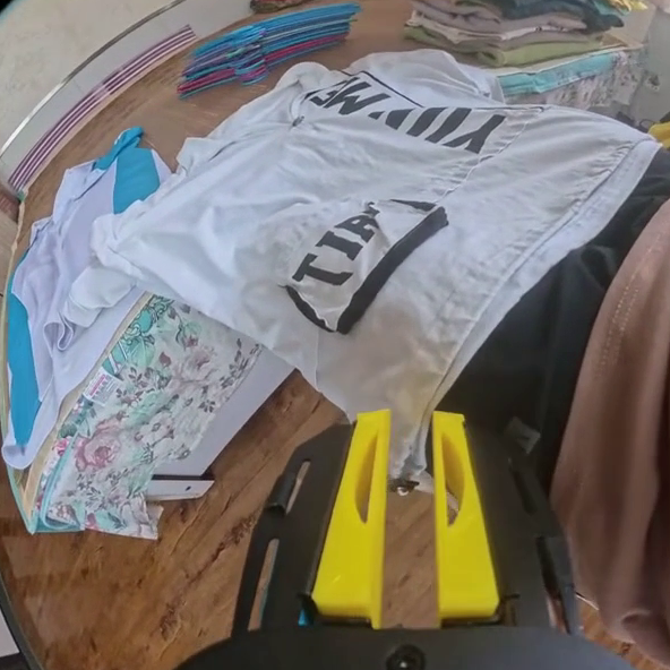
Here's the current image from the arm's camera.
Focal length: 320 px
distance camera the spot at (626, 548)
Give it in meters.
Around 0.075 m.
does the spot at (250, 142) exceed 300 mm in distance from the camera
Yes.
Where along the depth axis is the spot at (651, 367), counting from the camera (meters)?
The camera is 0.092 m from the spot at (651, 367).
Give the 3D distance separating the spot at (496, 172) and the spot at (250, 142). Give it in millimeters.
My estimate is 356 mm.
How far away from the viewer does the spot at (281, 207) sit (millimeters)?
Looks like 350 mm.
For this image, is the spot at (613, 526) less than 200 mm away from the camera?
Yes.
